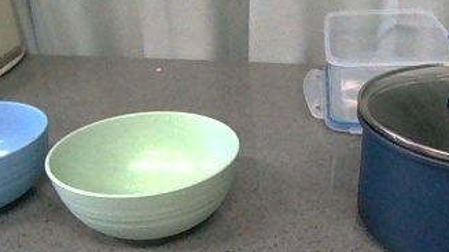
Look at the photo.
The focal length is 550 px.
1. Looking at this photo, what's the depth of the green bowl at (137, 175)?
17.3 inches.
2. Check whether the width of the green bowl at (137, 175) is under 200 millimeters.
Yes.
